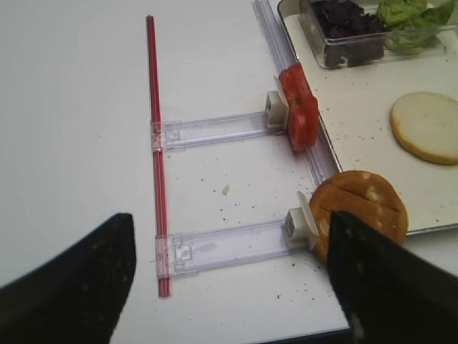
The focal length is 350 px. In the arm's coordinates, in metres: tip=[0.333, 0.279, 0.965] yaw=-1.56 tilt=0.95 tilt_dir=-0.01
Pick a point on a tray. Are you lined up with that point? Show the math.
Tray: at (357, 128)
Going straight down, the gripper lands at: (224, 325)
Error right in the picture ≈ 0.152 m
Error up in the picture ≈ 0.202 m
Picture right, in the arm's axes = (cos(yaw), sin(yaw)) = (cos(-1.56), sin(-1.56)) = (0.011, -1.000)
Picture up, in the arm's axes = (-sin(yaw), cos(yaw)) = (1.000, 0.011)
Move = error right × picture right + error up × picture up = 0.152 × (0.011, -1.000) + 0.202 × (1.000, 0.011) = (0.204, -0.150) m
Target = tip + move = (0.333, 0.279) + (0.204, -0.150) = (0.537, 0.129) m
Length of the move = √(0.204² + (-0.150)²) = 0.253 m
Lined up (within 0.02 m)? 0.253 ≥ 0.02, so no
